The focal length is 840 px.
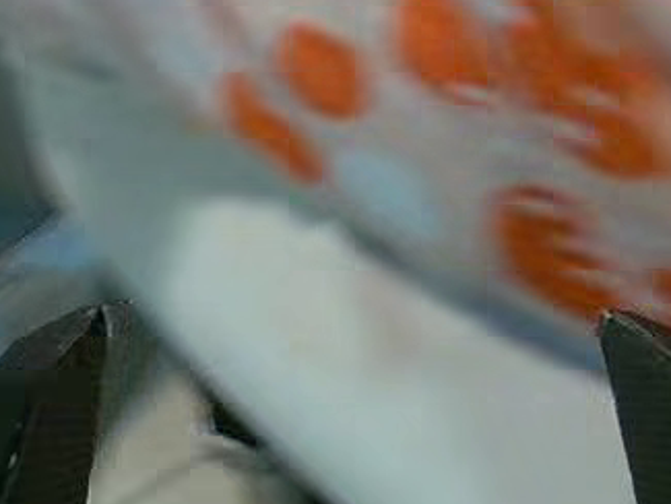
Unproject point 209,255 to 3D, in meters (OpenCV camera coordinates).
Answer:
(-0.048, 0.001, 0.314)

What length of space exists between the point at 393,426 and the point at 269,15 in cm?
14.3

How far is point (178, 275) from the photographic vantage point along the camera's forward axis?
1.061ft

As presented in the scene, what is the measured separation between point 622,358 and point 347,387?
6.79 inches

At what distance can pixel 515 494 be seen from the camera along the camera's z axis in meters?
0.24

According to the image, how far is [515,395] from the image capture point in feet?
0.81

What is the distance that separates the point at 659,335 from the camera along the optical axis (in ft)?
0.33

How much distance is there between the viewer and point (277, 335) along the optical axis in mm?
294

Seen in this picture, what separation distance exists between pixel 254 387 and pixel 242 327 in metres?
0.02

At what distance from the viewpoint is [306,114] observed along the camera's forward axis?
19.1cm

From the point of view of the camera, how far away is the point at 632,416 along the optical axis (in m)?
0.11

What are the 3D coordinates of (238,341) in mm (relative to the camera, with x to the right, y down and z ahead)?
(-36, 33, 304)

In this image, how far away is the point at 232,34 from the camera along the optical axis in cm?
18.8

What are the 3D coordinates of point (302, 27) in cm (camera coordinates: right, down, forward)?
(-0.7, -4.7, 17.3)

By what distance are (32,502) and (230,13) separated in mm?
131

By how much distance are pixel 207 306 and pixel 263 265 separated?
0.03m

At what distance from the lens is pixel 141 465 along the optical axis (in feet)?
2.80
